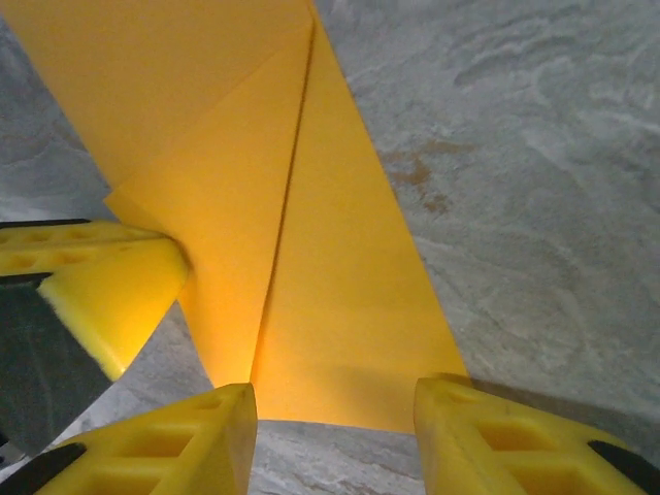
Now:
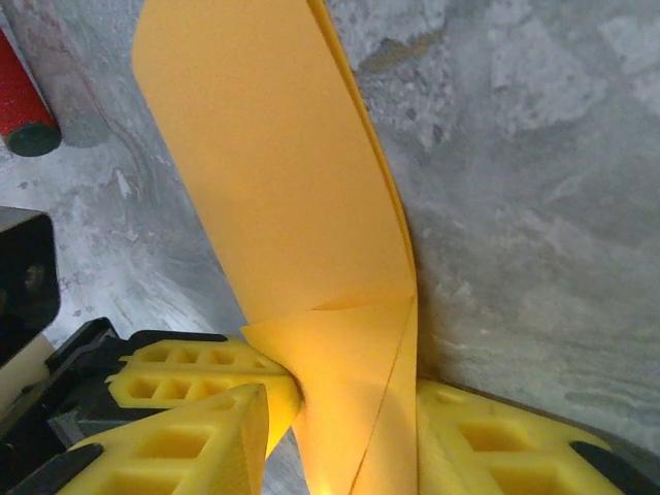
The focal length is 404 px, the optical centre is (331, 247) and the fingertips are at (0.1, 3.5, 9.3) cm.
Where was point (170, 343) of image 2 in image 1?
[13, 230]
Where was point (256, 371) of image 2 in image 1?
[126, 238]
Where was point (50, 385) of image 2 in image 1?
out of view
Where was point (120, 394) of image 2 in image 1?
out of view
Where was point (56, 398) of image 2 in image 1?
out of view
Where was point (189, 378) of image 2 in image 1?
[37, 252]
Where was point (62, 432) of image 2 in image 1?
out of view
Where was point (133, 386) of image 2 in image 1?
out of view
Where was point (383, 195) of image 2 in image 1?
out of view
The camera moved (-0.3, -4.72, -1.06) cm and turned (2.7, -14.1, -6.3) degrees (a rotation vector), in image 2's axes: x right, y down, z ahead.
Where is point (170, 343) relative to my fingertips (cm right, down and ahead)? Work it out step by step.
Match in image 1: (13, 230)
Lens distortion: small
Corrected for the turn = (13, 230) rotated by (-2.7, 14.1, 6.3) degrees = (153, 225)
Shift in y = 225 − 343 = -118 px
Pixels from centre = 225 − 247 = -22 px
Depth = (focal length × move down − pixels from centre × move ahead) ÷ shift = (404 × (-4.72) − (-22) × (-1.06)) ÷ (-118) = (-1906.88 − 23.32) ÷ (-118) = -1930.2 ÷ (-118) = 16.4 cm
Right of the camera = (x − centre x) × depth ÷ focal length = (170 − 331) × 16.4 ÷ 404 = -6.5 cm
Down from the camera = (y − centre y) × depth ÷ focal length = (343 − 247) × 16.4 ÷ 404 = 3.9 cm
Offset = (right, down, depth) − fingertips = (-6.5, 3.9, 16.4) − (0.1, 3.5, 9.3) = (-6.6, 0.4, 7.1) cm
Between the fingers? no
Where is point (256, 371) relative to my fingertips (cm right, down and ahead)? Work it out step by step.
Match in image 1: (126, 238)
Lens distortion: small
Corrected for the turn = (126, 238) rotated by (-2.7, 14.1, 6.3) degrees = (240, 242)
Shift in y = 242 − 371 = -129 px
Pixels from centre = 242 − 247 = -5 px
Depth = (focal length × move down − pixels from centre × move ahead) ÷ shift = (404 × (-4.72) − (-5) × (-1.06)) ÷ (-129) = (-1906.88 − 5.3) ÷ (-129) = -1912.18 ÷ (-129) = 14.8 cm
Right of the camera = (x − centre x) × depth ÷ focal length = (256 − 331) × 14.8 ÷ 404 = -2.7 cm
Down from the camera = (y − centre y) × depth ÷ focal length = (371 − 247) × 14.8 ÷ 404 = 4.5 cm
Offset = (right, down, depth) − fingertips = (-2.7, 4.5, 14.8) − (0.1, 3.5, 9.3) = (-2.8, 1.0, 5.5) cm
Between the fingers? no
